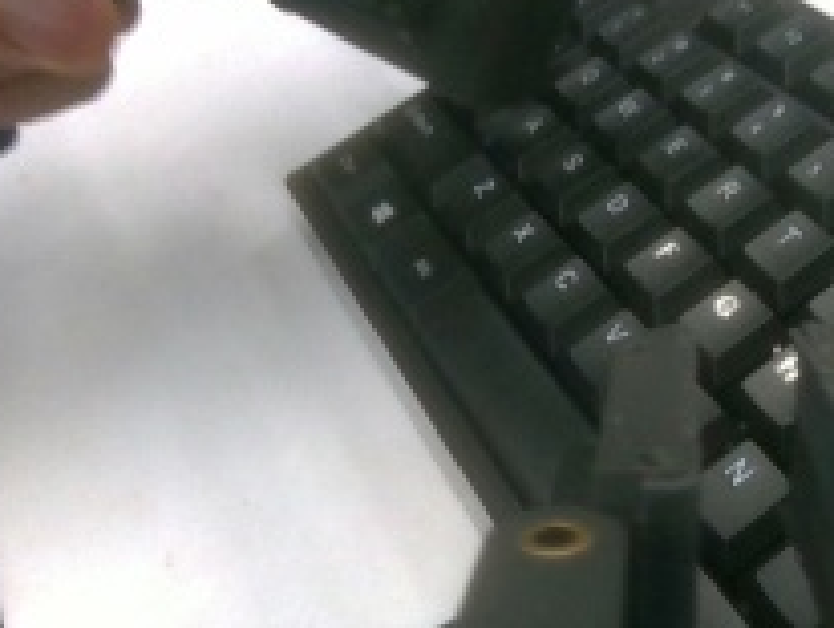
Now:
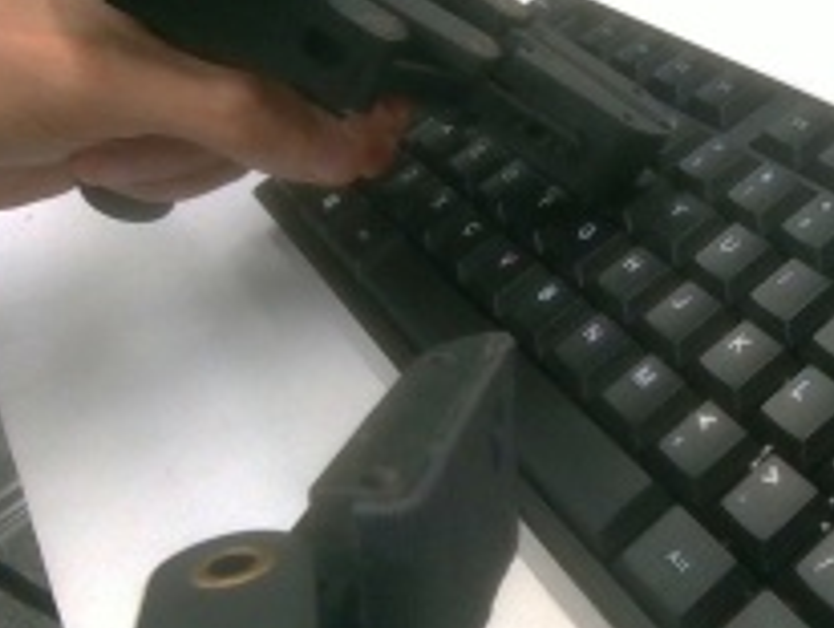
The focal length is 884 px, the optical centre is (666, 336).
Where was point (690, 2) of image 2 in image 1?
out of view
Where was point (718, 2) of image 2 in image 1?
out of view
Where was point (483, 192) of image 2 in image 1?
[578, 218]
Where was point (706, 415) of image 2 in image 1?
out of view
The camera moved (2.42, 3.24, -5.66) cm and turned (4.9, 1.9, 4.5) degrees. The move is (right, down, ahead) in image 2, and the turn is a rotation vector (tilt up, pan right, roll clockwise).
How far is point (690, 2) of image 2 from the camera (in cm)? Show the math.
Same point in image 1: out of view, so can't triangulate
Depth: about 32.2 cm
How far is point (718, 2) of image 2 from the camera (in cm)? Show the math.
Same point in image 1: out of view, so can't triangulate
Depth: about 31.8 cm
